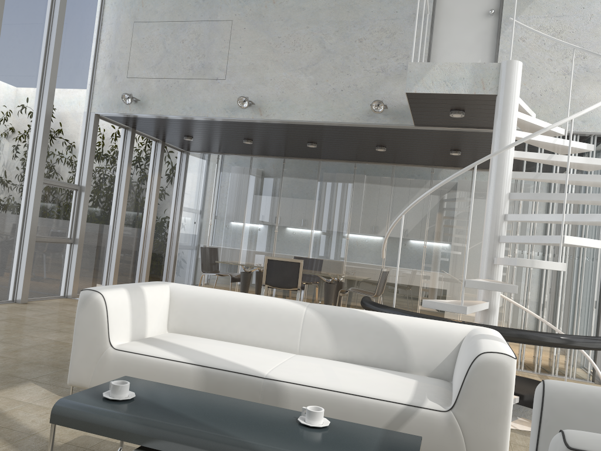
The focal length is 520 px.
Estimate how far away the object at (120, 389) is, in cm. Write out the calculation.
Opposite edges: (109, 389), (129, 389)
Physical size ≈ 8.5 cm
Size in pixels = 129 - 109 = 20 px
Depth = focal length × physical size / size in pixels = 520 × 8.5 / 20 = 221.0 cm
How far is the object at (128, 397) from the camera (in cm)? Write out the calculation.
Opposite edges: (102, 395), (135, 395)
Physical size ≈ 14.0 cm
Size in pixels = 135 - 102 = 33 px
Depth = focal length × physical size / size in pixels = 520 × 14.0 / 33 = 220.6 cm
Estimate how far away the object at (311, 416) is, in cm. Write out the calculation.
Opposite edges: (301, 414), (323, 414)
Physical size ≈ 9.3 cm
Size in pixels = 323 - 301 = 22 px
Depth = focal length × physical size / size in pixels = 520 × 9.3 / 22 = 219.8 cm
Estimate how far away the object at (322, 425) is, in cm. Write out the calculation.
Opposite edges: (297, 420), (330, 423)
Physical size ≈ 13.6 cm
Size in pixels = √((330 - 297)² + (423 - 420)²) = 33 px
Depth = focal length × physical size / size in pixels = 520 × 13.6 / 33 = 214.3 cm
